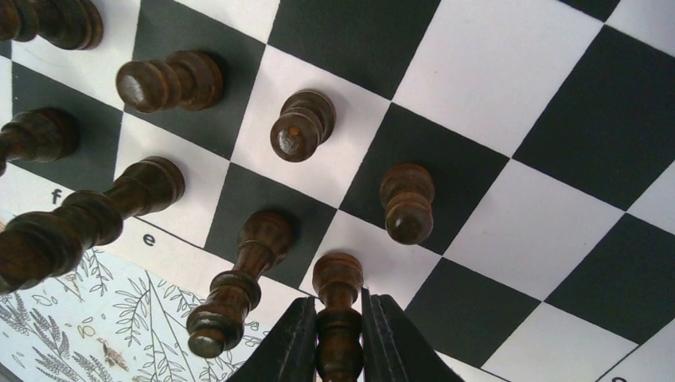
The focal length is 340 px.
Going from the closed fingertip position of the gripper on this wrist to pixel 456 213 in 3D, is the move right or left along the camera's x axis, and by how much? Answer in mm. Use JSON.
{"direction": "right", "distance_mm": 34}

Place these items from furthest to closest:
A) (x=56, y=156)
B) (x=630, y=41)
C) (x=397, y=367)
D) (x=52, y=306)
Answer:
(x=52, y=306) → (x=56, y=156) → (x=630, y=41) → (x=397, y=367)

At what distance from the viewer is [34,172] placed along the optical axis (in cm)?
12.0

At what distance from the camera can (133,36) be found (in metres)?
0.097

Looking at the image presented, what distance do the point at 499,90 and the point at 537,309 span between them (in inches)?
2.94

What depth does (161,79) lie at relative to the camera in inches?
3.02

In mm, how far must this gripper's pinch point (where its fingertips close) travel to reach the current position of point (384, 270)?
26

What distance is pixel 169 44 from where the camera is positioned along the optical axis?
0.316 feet

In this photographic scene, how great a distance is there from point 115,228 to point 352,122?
6.9 centimetres

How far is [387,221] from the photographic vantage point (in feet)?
0.272

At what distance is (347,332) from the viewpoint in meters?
0.086

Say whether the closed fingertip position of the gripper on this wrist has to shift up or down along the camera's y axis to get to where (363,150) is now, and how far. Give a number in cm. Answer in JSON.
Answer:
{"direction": "up", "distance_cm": 4.7}

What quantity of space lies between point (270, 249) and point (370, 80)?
0.190ft

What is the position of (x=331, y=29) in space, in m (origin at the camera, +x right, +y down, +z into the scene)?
(-0.002, -0.043, 0.089)

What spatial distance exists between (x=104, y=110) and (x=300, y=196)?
0.068 meters

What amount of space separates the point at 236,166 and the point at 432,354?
78 mm

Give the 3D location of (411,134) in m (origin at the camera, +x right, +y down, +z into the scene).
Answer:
(0.020, -0.017, 0.097)

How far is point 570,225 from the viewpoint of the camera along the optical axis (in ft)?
0.331

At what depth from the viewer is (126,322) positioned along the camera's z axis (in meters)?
0.147

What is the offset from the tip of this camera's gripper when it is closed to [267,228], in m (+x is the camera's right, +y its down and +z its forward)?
(-0.024, -0.023, 0.012)

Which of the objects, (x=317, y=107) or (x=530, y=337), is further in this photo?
(x=530, y=337)

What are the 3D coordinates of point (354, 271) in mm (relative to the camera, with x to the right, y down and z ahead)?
(5, 25, 112)

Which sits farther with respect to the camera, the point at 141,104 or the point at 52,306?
the point at 52,306

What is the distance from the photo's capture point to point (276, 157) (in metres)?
0.105

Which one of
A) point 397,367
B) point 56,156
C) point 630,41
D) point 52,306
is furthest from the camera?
point 52,306

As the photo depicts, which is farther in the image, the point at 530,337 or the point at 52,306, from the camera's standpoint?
the point at 52,306

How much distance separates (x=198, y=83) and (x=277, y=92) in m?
0.021
